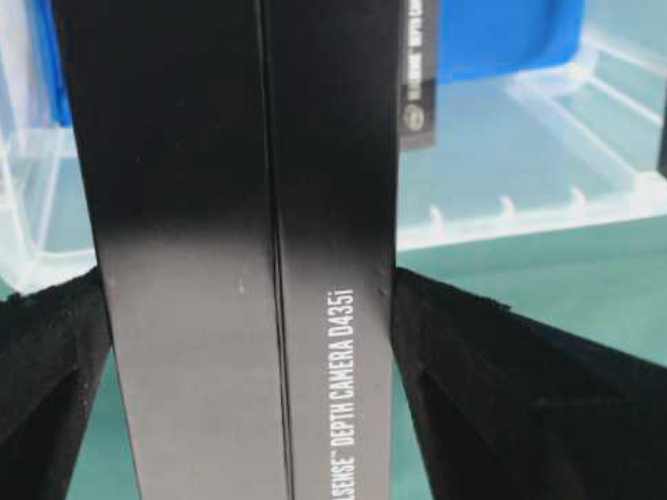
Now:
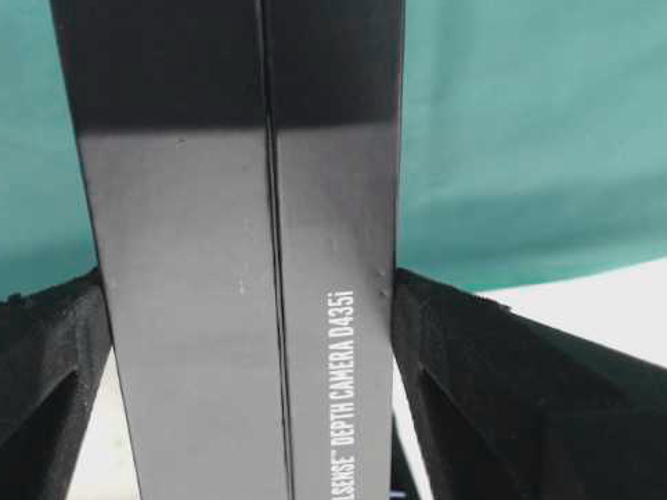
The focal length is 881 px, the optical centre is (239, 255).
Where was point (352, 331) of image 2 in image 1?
moved
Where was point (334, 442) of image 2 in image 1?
moved
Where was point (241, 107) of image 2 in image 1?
moved
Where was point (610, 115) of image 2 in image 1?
hidden
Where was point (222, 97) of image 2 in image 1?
moved
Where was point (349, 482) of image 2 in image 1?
moved
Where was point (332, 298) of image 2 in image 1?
moved
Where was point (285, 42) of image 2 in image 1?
moved
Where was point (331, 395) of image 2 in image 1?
moved
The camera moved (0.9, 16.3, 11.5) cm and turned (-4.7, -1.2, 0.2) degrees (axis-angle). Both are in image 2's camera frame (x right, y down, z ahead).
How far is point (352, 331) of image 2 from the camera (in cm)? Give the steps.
In image 1: it moved, so can't triangulate
Depth ≈ 15.9 cm
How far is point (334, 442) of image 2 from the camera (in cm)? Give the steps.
In image 1: it moved, so can't triangulate
Depth ≈ 17.1 cm
